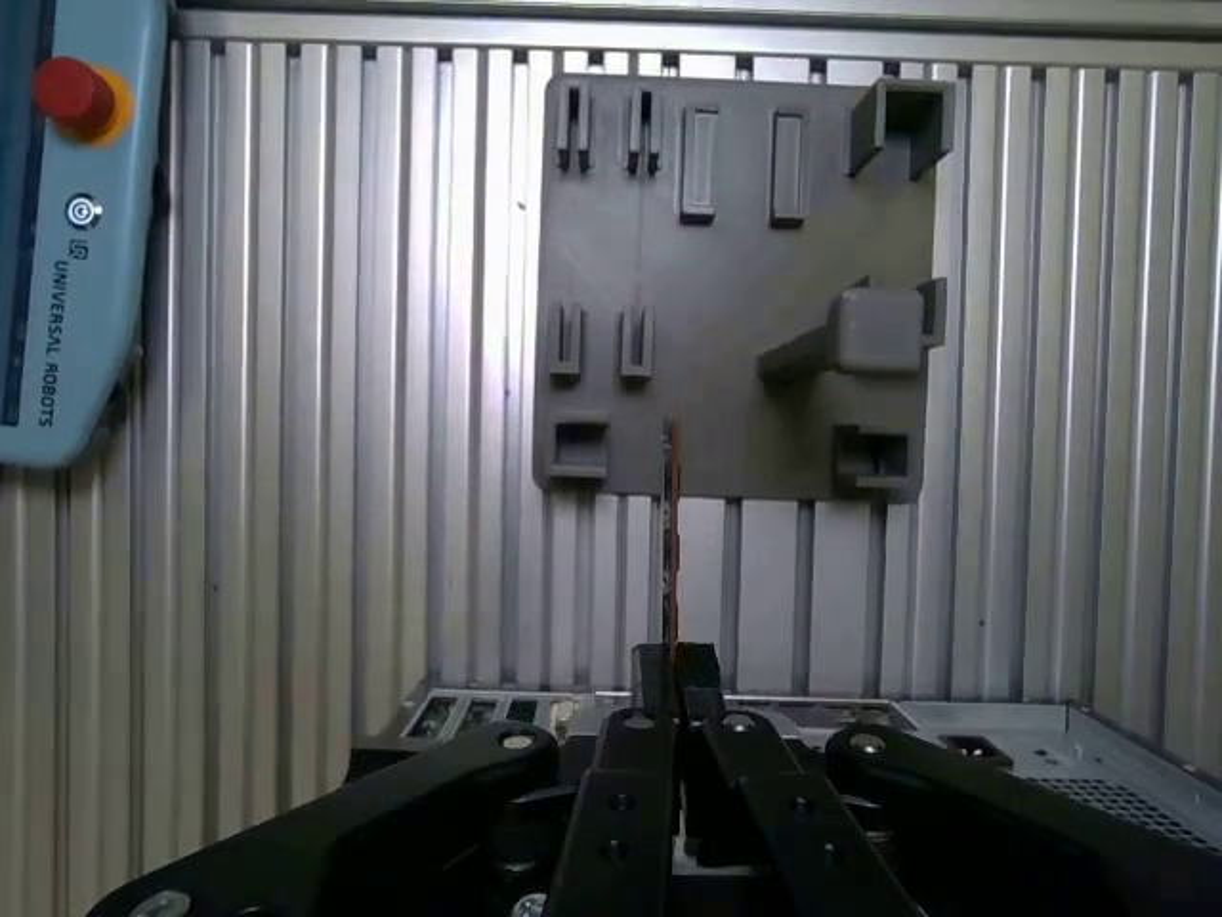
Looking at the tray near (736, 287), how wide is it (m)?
0.200 m wide.
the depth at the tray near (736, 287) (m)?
Around 0.392 m.
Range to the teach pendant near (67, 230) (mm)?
Around 351 mm.
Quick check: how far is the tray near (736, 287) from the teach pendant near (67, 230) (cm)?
It's about 32.4 cm.
